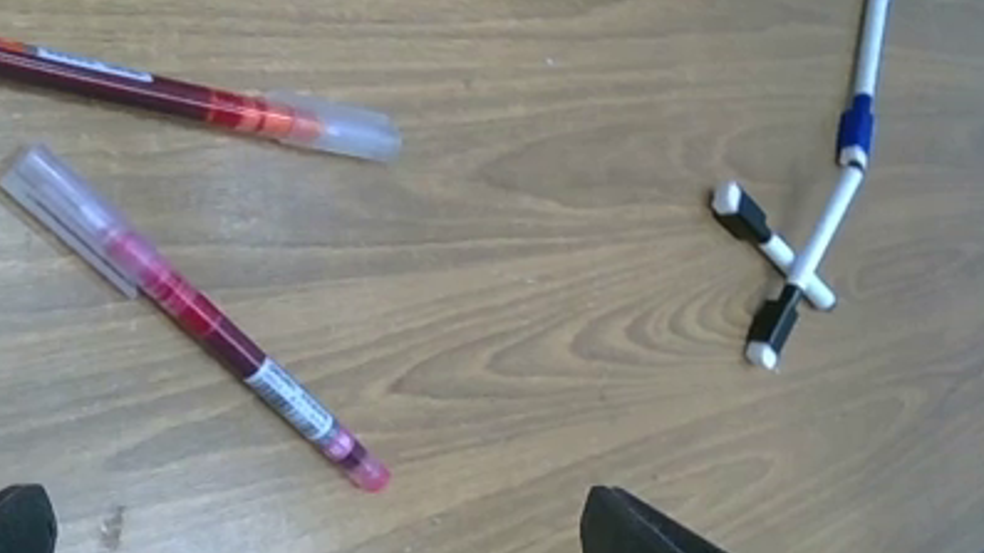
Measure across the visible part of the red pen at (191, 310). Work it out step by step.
True size ≈ 14.1 cm
Edge pixels: (13, 159), (387, 476)
Size in pixels = sqrt((387 - 13)^2 + (476 - 159)^2) = 490 px
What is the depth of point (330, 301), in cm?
29.7
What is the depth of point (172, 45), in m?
0.263
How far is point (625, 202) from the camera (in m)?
0.389
